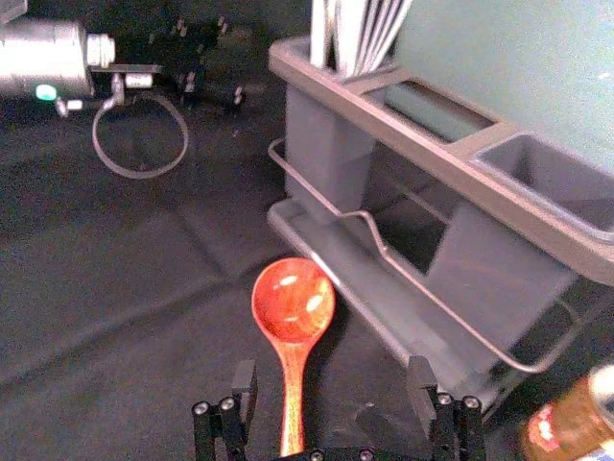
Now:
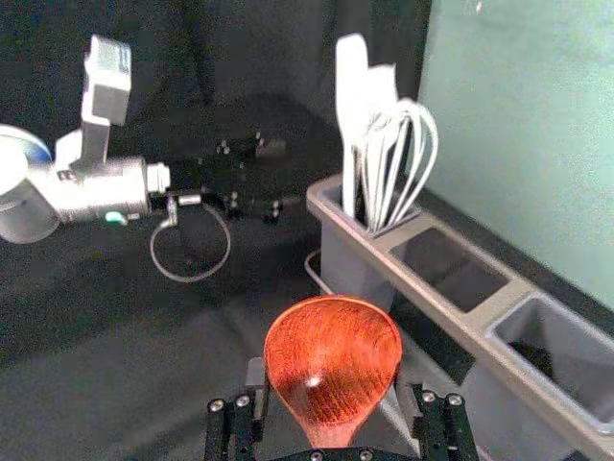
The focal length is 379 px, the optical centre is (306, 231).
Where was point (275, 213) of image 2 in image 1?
[237, 101]
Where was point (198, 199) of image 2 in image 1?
[148, 80]
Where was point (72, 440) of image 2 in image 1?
[2, 338]
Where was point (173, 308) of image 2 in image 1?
[122, 210]
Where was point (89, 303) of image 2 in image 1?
[24, 206]
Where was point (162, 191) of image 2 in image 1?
[105, 65]
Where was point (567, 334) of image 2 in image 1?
[558, 171]
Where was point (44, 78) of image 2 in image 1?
out of view
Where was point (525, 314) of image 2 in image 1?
[512, 157]
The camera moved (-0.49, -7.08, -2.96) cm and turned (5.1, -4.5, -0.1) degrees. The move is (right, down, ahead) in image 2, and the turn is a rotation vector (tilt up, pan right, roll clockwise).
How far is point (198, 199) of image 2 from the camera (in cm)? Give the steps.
Same point in image 1: (148, 80)
Lens distortion: small
With the camera's turn undone = (148, 80) rotated by (-5.1, 4.5, 0.1) degrees = (186, 121)
Shift in y = 121 - 199 = -78 px
Pixels from centre = 121 - 231 = -110 px
Depth = (focal length * move down - pixels from centre * move ahead) / shift = (379 * (-7.08) - (-110) * (-2.96)) / (-78) = (-2683.32 - 325.6) / (-78) = -3008.92 / (-78) = 38.6 cm
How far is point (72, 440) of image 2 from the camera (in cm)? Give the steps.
Same point in image 1: (2, 338)
Lens distortion: small
With the camera's turn undone = (2, 338) rotated by (-5.1, 4.5, 0.1) degrees = (40, 368)
Shift in y = 368 - 440 = -72 px
Pixels from centre = 368 - 231 = 137 px
Depth = (focal length * move down - pixels from centre * move ahead) / shift = (379 * (-7.08) - 137 * (-2.96)) / (-72) = (-2683.32 - (-405.52)) / (-72) = -2277.8 / (-72) = 31.6 cm
